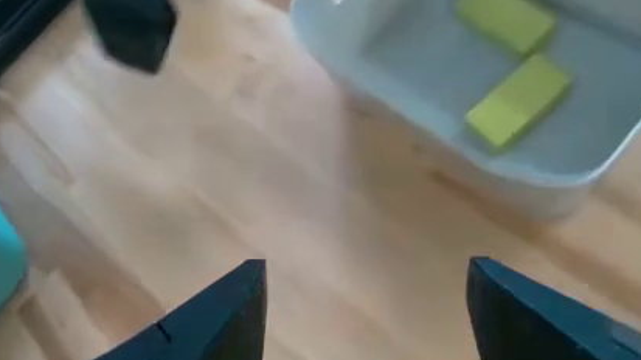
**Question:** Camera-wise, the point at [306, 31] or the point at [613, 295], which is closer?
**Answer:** The point at [613, 295] is the nearer one.

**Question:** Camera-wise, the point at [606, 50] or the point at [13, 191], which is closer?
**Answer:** The point at [606, 50] is the nearer one.

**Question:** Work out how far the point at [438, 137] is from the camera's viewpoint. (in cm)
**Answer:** The camera is 27.4 centimetres from the point at [438, 137].

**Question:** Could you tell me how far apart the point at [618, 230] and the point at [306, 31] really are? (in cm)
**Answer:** Best guess: 21.2 centimetres.

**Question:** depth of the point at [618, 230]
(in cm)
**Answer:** Maybe 27.4 centimetres.

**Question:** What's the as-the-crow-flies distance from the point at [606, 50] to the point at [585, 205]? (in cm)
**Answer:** Around 10.1 centimetres, point to point.

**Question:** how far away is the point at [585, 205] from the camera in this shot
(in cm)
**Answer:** Somewhere near 28.4 centimetres.

